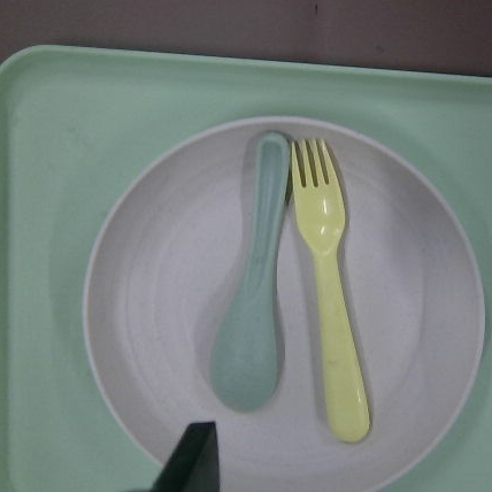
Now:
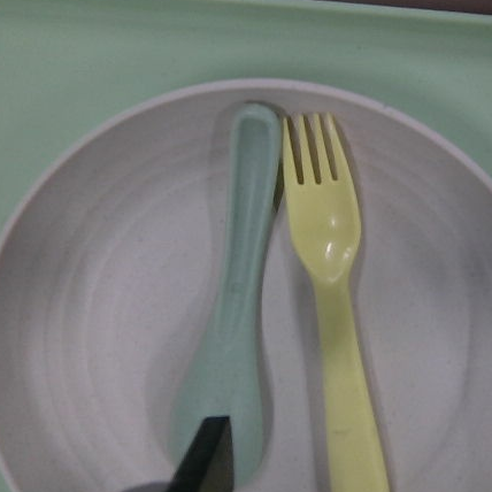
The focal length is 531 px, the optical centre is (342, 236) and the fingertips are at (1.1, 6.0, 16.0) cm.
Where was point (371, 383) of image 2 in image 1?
[354, 329]
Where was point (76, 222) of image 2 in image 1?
[151, 214]
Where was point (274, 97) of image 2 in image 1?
[285, 128]
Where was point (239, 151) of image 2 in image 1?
[262, 164]
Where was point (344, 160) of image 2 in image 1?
[333, 170]
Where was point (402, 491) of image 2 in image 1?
[378, 408]
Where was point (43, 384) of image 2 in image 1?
[124, 329]
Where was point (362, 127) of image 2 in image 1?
[345, 147]
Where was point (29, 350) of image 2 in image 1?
[116, 304]
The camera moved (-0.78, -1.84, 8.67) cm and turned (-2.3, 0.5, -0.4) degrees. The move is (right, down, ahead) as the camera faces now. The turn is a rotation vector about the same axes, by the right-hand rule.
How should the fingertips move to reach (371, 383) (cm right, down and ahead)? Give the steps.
In image 1: (354, 329)
Lens distortion: small
Without the rotation = (354, 329) rotated by (2.3, -0.5, 0.4) degrees = (349, 307)
Disparity in y = 307 - 383 = -76 px
Pixels from centre = 307 - 236 = 71 px
Depth = (focal length × move down - pixels from centre × move ahead) / disparity = (531 × (-1.84) - 71 × 8.67) / (-76) = (-977.04 - 615.57) / (-76) = -1592.61 / (-76) = 21.0 cm
Right of the camera = (x - centre x) × depth / focal length = (371 - 342) × 21.0 / 531 = 1.1 cm
Down from the camera = (y - centre y) × depth / focal length = (383 - 236) × 21.0 / 531 = 5.8 cm
Offset = (right, down, depth) - fingertips = (1.1, 5.8, 21.0) - (1.1, 6.0, 16.0) = (0.0, -0.2, 5.0) cm
Would the fingertips close on that exact spot? no
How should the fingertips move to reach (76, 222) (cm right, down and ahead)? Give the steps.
In image 1: (151, 214)
Lens distortion: small
Without the rotation = (151, 214) rotated by (2.3, -0.5, 0.4) degrees = (145, 191)
Disparity in x = 145 - 76 = 69 px
Pixels from centre = 145 - 342 = -197 px
Depth = (focal length × move right - pixels from centre × move ahead) / disparity = (531 × (-0.78) - (-197) × 8.67) / 69 = (-414.18 - (-1707.99)) / 69 = 1293.81 / 69 = 18.8 cm
Right of the camera = (x - centre x) × depth / focal length = (76 - 342) × 18.8 / 531 = -9.4 cm
Down from the camera = (y - centre y) × depth / focal length = (222 - 236) × 18.8 / 531 = -0.5 cm
Offset = (right, down, depth) - fingertips = (-9.4, -0.5, 18.8) - (1.1, 6.0, 16.0) = (-10.5, -6.5, 2.8) cm
Would the fingertips close on that exact spot? no
